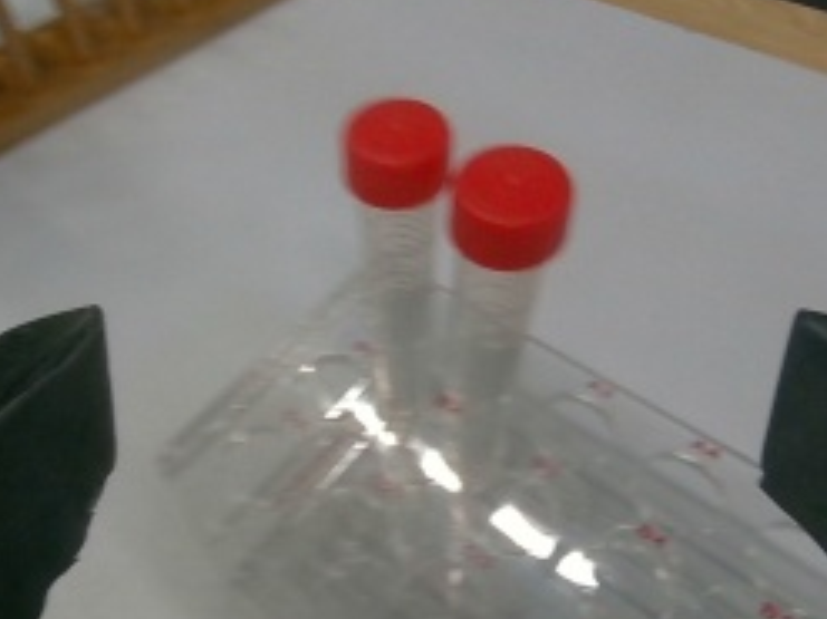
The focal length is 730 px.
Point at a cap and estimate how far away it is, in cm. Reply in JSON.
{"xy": [513, 182], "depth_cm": 12.1}
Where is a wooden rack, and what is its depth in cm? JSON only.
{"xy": [125, 25], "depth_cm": 36.8}
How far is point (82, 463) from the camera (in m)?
0.077
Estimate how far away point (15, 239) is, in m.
0.306
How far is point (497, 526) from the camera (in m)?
0.144
